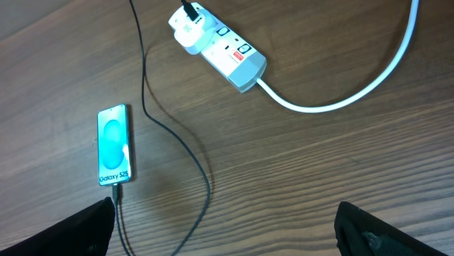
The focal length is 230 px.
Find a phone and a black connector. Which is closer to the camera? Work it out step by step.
Phone: at (114, 150), depth ≈ 41.7 cm
Black connector: at (191, 13), depth ≈ 35.9 cm
Comparison: 35.9 < 41.7
Closer to the camera: black connector
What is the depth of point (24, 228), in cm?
44.3
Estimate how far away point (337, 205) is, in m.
0.304
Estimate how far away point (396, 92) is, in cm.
31.6
